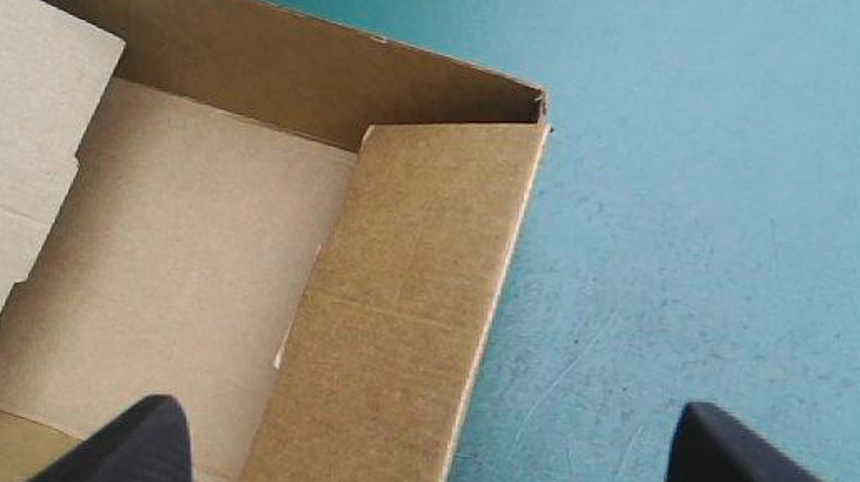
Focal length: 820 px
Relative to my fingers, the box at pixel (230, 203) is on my left.
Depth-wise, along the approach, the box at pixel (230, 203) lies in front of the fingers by 30.1 centimetres.
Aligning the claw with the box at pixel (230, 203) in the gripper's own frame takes 10.0 centimetres left and 5.9 centimetres down.
